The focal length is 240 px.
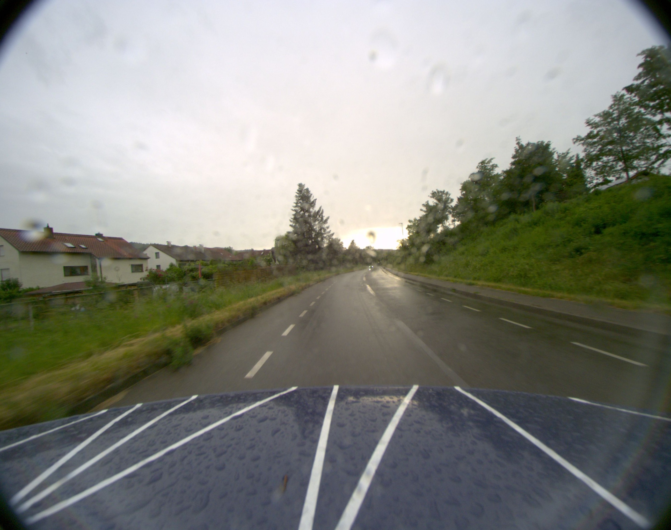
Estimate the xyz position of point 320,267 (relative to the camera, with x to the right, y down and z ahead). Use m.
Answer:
(-2.68, -0.08, 39.08)

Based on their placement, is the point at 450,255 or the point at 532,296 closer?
the point at 532,296

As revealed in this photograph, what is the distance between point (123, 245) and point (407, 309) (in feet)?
148

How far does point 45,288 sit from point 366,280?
33.5m

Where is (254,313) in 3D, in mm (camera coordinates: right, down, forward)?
(-2619, 1464, 7483)

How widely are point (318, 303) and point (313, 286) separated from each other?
822cm

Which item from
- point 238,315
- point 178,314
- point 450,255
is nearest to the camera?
point 178,314

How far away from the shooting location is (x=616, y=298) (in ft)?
24.1

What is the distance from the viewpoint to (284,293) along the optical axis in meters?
12.0

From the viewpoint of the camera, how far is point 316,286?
18808 mm

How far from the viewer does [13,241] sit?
25850mm

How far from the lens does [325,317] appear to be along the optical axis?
7582 millimetres

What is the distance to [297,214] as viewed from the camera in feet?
131

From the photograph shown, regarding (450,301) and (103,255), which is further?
(103,255)

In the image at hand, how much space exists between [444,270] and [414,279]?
3044 millimetres

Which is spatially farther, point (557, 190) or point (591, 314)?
point (557, 190)

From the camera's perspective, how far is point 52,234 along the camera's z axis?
2946 centimetres

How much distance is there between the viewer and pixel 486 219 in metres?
28.3

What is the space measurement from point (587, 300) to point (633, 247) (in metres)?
3.73

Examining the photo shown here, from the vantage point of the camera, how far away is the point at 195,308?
6.14m

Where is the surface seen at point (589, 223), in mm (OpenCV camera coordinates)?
(12633, -2185, 11760)

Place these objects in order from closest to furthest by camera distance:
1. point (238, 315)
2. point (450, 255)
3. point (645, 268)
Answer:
point (238, 315)
point (645, 268)
point (450, 255)

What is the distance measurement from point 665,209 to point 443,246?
863 inches
